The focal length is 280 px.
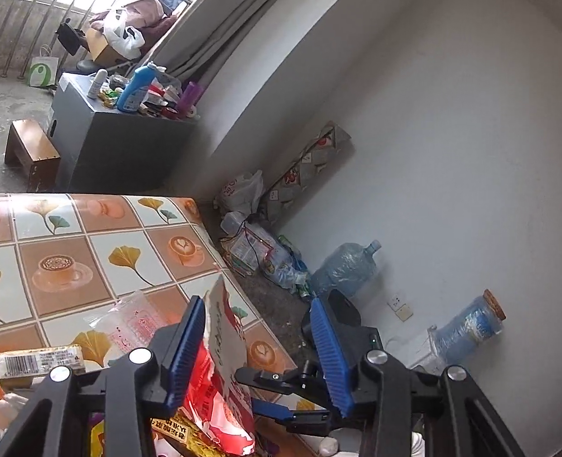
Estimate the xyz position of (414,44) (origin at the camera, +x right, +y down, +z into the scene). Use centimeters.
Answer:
(86.7, -114.9, 131.7)

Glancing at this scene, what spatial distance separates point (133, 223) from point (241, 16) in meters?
1.243

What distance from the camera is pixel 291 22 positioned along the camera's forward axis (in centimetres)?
103.1

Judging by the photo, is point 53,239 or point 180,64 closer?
point 53,239

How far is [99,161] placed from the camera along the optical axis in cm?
82.3

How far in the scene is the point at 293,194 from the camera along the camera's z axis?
1647 mm

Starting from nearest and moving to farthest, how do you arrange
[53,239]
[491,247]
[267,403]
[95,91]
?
1. [267,403]
2. [53,239]
3. [95,91]
4. [491,247]

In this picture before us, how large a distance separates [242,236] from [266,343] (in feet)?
3.353

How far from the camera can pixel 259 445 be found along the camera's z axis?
9.36 inches

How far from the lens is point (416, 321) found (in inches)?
60.20

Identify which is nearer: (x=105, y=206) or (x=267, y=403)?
(x=267, y=403)

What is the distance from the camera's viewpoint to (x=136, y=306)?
280mm

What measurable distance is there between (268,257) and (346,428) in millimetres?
1229

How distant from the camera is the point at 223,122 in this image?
1.227 m

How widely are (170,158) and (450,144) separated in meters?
1.521

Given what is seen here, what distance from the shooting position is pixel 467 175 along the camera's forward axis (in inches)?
52.20

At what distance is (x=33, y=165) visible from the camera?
620 mm

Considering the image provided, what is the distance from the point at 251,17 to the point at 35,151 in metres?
1.135

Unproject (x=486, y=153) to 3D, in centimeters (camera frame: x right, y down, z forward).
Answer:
(120.4, -43.7, 125.3)

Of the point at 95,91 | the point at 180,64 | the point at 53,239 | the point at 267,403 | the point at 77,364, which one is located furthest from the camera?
the point at 180,64

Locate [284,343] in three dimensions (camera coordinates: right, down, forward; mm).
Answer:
(21, 500, 1141)

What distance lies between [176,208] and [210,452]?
1.307ft

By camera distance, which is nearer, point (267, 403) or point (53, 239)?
point (267, 403)
